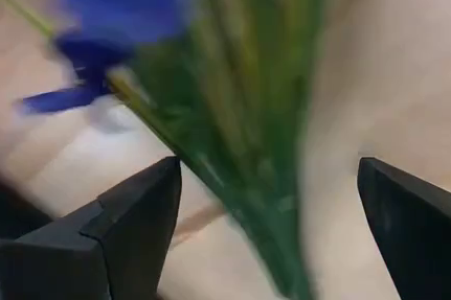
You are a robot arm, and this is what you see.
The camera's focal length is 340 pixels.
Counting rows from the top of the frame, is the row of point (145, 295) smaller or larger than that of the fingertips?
The row number is larger for point (145, 295).
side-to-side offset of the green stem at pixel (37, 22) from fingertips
Should be 0.074 meters left.
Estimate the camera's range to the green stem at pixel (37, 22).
Close to 0.105 meters.
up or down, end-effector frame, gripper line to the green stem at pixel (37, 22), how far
Estimate: 0.047 meters up.
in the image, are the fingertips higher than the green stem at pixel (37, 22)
No.
